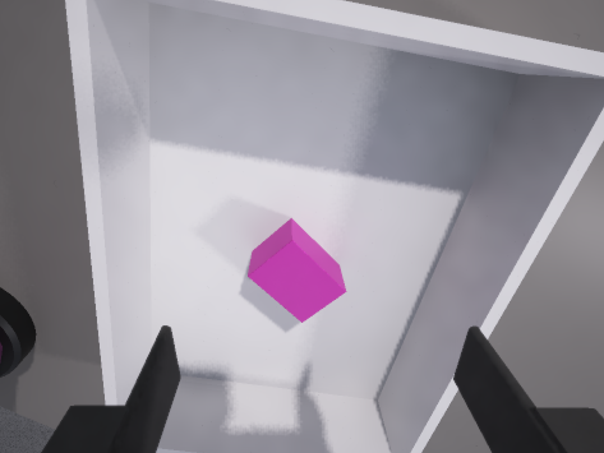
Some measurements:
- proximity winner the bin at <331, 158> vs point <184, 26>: Point <184, 26>
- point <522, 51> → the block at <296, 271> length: 14.0 cm
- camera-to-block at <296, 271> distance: 19.9 cm
